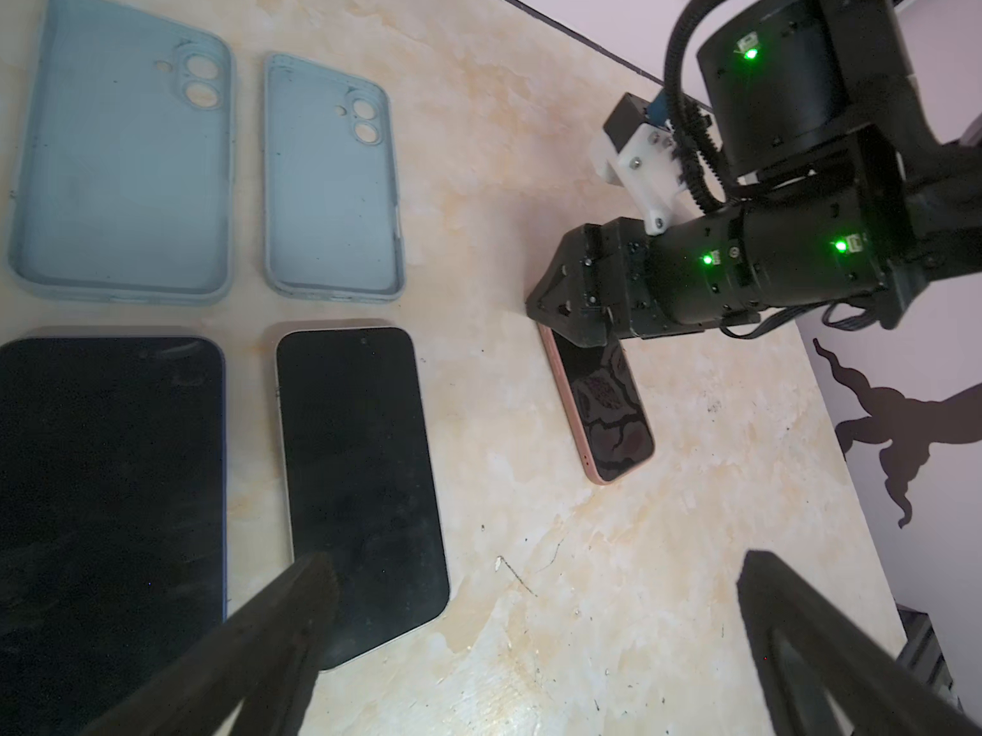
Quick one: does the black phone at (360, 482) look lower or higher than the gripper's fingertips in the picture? higher
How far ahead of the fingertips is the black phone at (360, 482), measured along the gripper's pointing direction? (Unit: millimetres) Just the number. 100
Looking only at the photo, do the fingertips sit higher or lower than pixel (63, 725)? higher
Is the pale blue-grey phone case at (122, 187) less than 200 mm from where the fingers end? no
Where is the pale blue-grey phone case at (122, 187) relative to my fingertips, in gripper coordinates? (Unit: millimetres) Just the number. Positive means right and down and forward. [-191, -56, 148]
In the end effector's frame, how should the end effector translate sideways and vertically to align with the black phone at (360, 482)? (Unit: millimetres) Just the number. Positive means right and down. [-86, 70]
